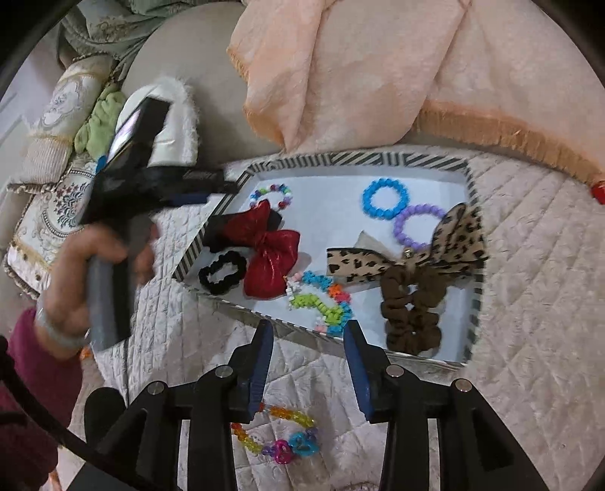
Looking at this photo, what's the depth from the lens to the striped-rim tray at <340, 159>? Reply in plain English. From the viewpoint of this photo, the striped-rim tray at <340, 159> is 0.290 metres away.
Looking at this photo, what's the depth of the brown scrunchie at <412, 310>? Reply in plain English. From the viewpoint of this photo, the brown scrunchie at <412, 310> is 0.164 metres away.
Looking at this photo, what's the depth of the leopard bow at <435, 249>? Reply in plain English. From the viewpoint of this photo, the leopard bow at <435, 249> is 0.165 metres away.
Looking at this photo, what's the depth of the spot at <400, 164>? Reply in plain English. From the viewpoint of this photo, the spot at <400, 164> is 0.256 metres away.
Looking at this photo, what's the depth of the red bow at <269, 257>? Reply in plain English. From the viewpoint of this photo, the red bow at <269, 257> is 0.239 metres away.
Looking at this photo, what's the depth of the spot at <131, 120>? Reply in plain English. From the viewpoint of this photo, the spot at <131, 120> is 0.134 metres away.
